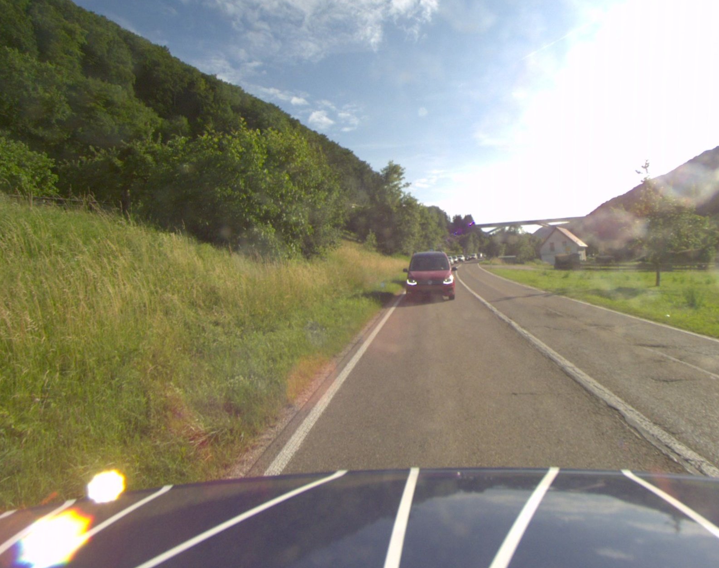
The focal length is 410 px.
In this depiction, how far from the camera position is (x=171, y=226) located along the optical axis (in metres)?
15.8

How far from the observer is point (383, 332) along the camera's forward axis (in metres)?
9.49

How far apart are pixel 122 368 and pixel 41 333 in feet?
4.49

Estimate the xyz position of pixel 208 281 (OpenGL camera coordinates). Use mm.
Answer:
(-3496, 76, -10455)

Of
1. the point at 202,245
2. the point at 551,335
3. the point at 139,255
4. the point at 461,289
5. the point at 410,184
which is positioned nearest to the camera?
the point at 551,335

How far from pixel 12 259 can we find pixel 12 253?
1.39 metres

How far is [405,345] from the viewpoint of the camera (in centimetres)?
798

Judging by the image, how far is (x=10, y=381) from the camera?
435 centimetres

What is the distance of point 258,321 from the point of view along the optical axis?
9060 millimetres

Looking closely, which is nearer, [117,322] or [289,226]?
[117,322]

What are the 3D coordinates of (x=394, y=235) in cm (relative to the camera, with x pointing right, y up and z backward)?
(505, 655, -5460)

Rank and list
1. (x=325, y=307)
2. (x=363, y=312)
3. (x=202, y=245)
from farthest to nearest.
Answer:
(x=202, y=245)
(x=325, y=307)
(x=363, y=312)

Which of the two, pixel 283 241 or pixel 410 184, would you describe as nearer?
pixel 283 241

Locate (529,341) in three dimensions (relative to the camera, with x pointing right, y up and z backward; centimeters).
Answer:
(330, -109, -759)

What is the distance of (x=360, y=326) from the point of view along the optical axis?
10.0m

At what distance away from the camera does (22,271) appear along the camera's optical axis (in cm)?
691

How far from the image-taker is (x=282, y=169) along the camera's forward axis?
18.0 meters

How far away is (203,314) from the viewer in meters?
8.91

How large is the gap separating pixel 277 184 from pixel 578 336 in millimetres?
14475

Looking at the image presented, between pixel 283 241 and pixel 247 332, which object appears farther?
pixel 283 241

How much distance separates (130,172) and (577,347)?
1328 inches

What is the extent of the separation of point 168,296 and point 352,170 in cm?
6835

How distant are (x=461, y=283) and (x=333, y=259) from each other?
9474 millimetres
